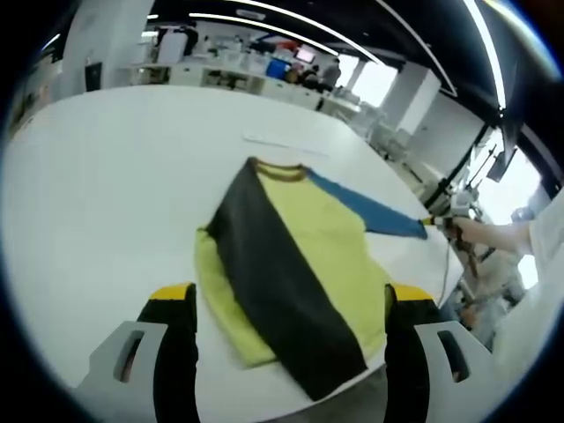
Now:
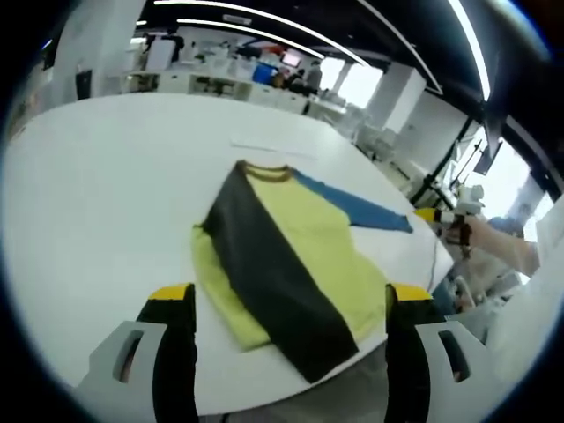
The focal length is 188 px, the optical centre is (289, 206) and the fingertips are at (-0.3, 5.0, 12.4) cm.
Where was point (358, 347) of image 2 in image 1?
[367, 364]
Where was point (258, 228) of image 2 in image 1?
[268, 232]
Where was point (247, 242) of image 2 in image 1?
[255, 249]
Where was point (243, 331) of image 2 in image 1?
[247, 348]
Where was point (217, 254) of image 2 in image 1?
[221, 261]
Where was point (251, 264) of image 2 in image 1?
[258, 274]
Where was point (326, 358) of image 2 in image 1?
[332, 374]
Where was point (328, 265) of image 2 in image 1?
[340, 275]
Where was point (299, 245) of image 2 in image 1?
[309, 251]
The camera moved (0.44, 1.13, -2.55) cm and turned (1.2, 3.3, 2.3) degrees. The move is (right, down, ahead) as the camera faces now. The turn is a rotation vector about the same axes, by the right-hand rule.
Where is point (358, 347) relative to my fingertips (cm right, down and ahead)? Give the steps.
Same point in image 1: (367, 364)
Lens distortion: too large to triangulate
Depth ≈ 20.8 cm
Right of the camera ≈ 10.3 cm
Down from the camera ≈ 21.2 cm
Offset = (right, down, depth) − fingertips = (10.3, 21.2, 20.8) − (-0.3, 5.0, 12.4) = (10.6, 16.2, 8.4) cm
Between the fingers? no
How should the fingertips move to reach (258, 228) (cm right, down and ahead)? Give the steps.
Same point in image 1: (268, 232)
Lens distortion: small
Without the rotation = (268, 232) rotated by (-1.2, -3.3, -2.3) degrees = (258, 237)
Parallax in y = 237 − 228 = 9 px, too small to triangulate
Depth ≈ 30.0 cm
Right of the camera ≈ -5.1 cm
Down from the camera ≈ 3.6 cm
Offset = (right, down, depth) − fingertips = (-5.1, 3.6, 30.0) − (-0.3, 5.0, 12.4) = (-4.8, -1.4, 17.6) cm
Between the fingers? no
